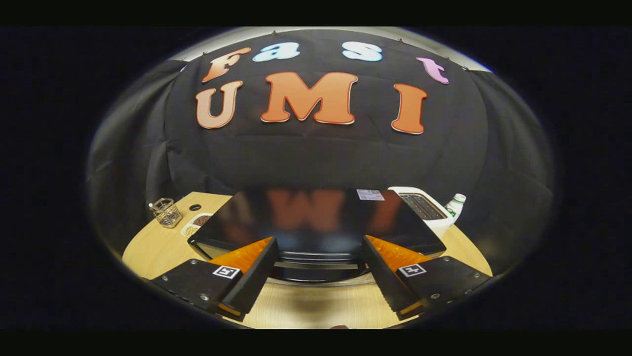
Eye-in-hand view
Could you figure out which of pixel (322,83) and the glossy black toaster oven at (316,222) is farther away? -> Pixel (322,83).
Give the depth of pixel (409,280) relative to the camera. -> 62mm.
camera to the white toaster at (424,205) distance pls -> 376mm.
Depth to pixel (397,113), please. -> 581mm.
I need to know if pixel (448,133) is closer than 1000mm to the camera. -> Yes.
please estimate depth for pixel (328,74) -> 529mm.
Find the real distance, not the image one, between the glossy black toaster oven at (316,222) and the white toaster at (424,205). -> 332mm.
